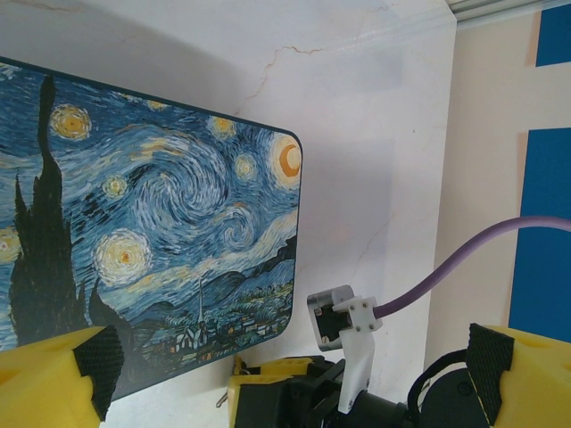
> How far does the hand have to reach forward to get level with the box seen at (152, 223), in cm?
6.5
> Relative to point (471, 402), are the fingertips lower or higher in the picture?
higher
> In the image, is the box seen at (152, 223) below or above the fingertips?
above
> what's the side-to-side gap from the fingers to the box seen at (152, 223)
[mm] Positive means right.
-61
